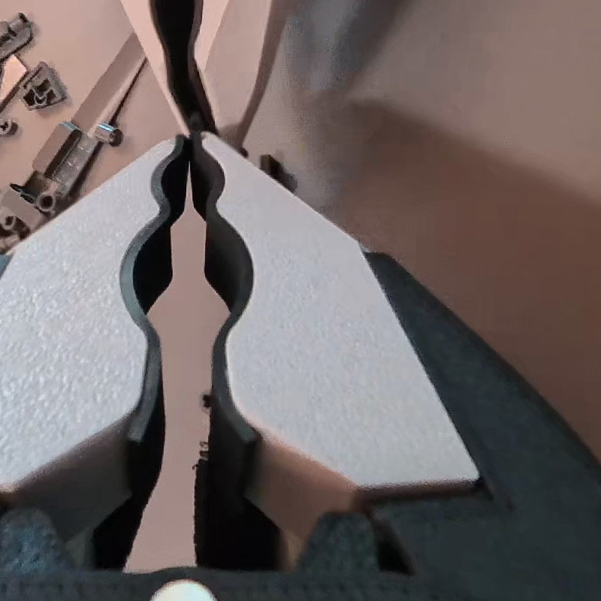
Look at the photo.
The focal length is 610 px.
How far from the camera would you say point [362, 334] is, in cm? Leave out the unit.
8.6

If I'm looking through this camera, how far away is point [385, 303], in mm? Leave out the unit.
91

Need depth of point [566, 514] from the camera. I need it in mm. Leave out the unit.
71

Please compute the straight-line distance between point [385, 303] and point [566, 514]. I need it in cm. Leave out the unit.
3.2

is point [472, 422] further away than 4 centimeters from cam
Yes.

